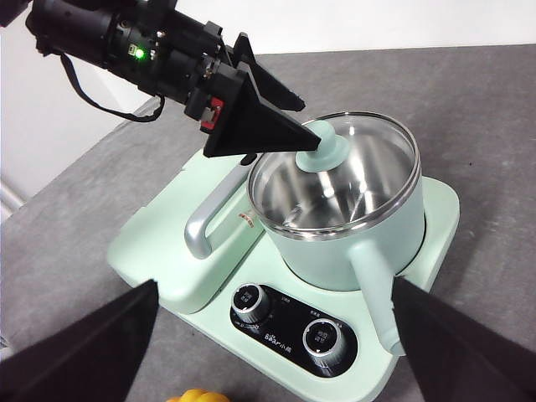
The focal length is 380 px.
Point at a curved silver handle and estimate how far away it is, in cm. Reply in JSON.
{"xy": [198, 243], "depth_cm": 38.8}
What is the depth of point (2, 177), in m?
1.281
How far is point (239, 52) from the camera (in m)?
0.337
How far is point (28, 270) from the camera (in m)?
0.638
